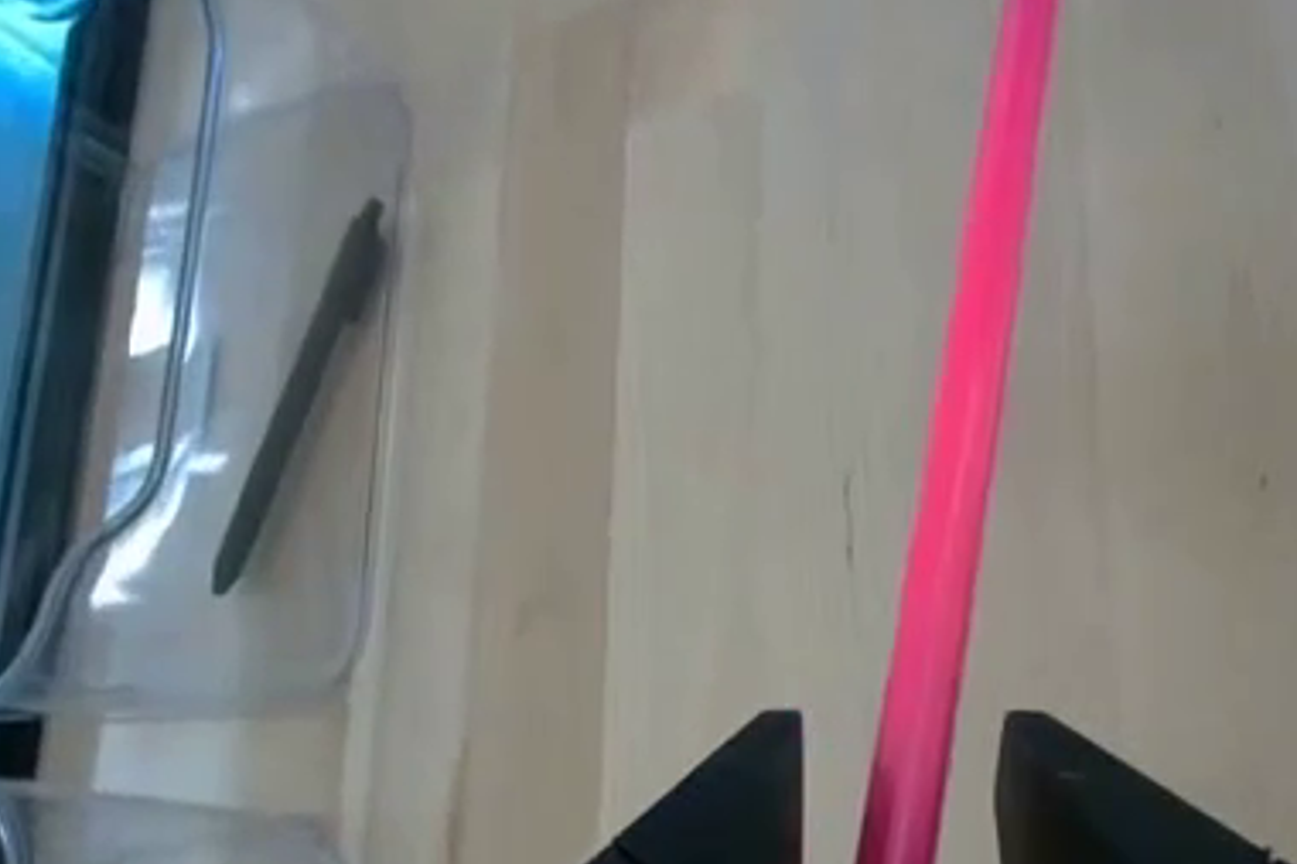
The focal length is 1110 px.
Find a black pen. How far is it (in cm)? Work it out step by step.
Pixel: (349, 285)
Endpoints: (220, 595), (381, 208)
Span in the image = √((381 - 220)² + (595 - 208)²) = 419 px
Actual span ≈ 14.7 cm
Depth = focal length × actual span / span in the image = 1110 × 14.7 / 419 = 38.9 cm
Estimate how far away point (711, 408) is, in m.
0.32
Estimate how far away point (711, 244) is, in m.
0.34
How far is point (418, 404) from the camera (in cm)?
36.8
